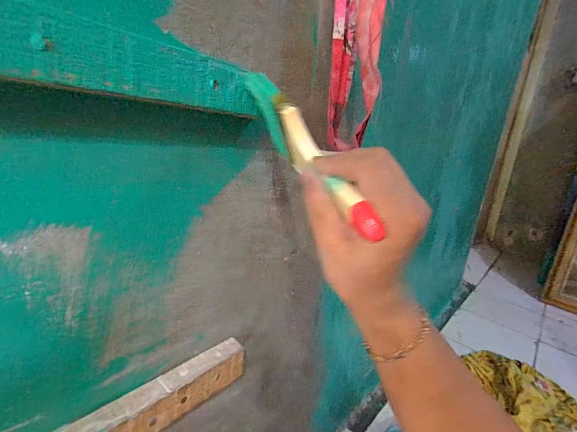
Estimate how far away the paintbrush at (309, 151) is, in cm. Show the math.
Opposite edges: (246, 73), (375, 242)
Physical span across the line of sight ≈ 16.5 cm
Span in the image = sqrt((375 - 246)^2 + (242 - 73)^2) = 213 px
Focal length ≈ 310 px
Depth = focal length * physical span / span in the image = 310 * 16.5 / 213 = 24.0 cm
